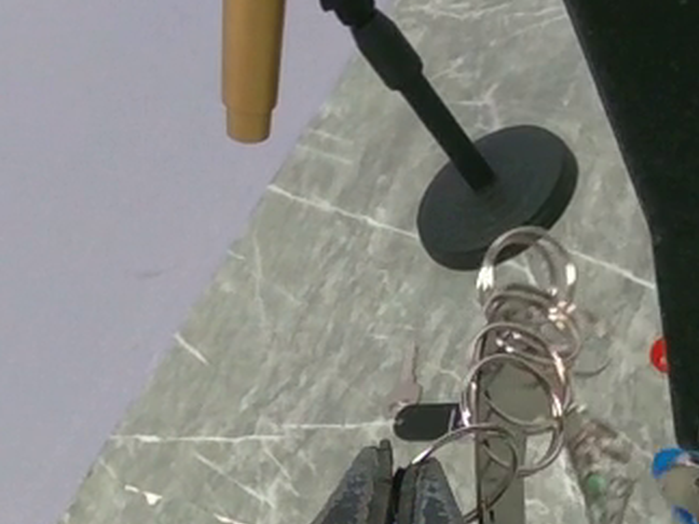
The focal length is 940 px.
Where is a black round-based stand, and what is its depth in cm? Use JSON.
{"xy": [469, 216], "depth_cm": 58.3}
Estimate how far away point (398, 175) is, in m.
0.681
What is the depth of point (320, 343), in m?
0.616
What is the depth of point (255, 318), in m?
0.675
